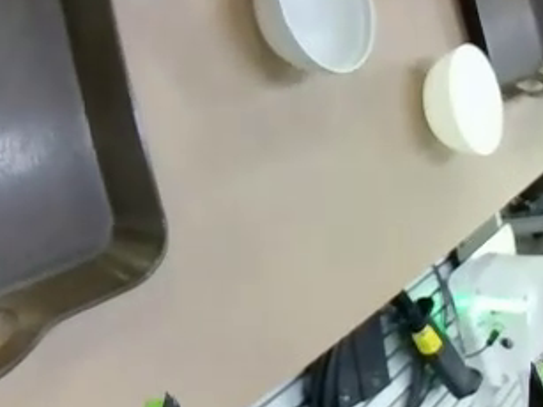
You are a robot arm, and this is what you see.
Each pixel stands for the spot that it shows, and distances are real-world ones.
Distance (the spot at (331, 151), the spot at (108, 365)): 256 mm
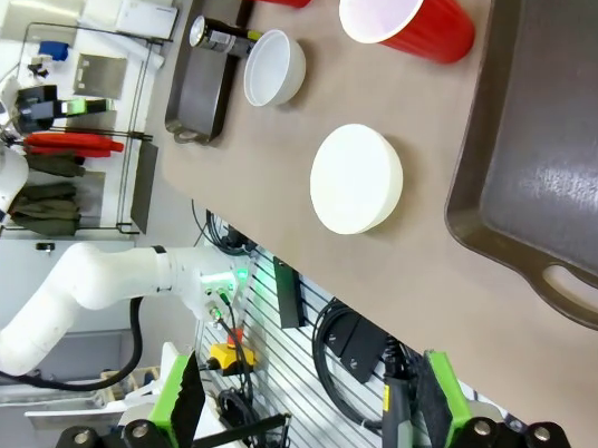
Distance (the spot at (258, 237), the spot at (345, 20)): 370 mm
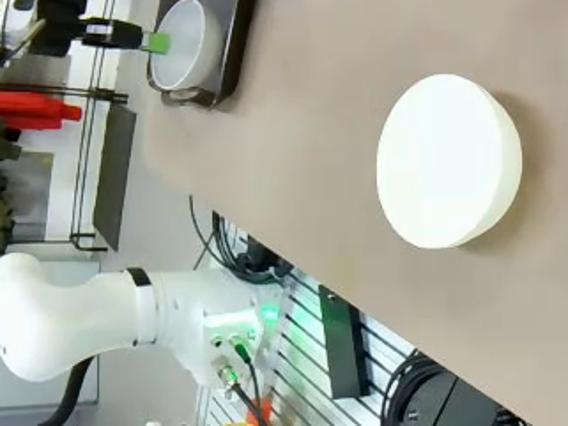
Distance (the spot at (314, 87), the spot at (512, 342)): 323 mm
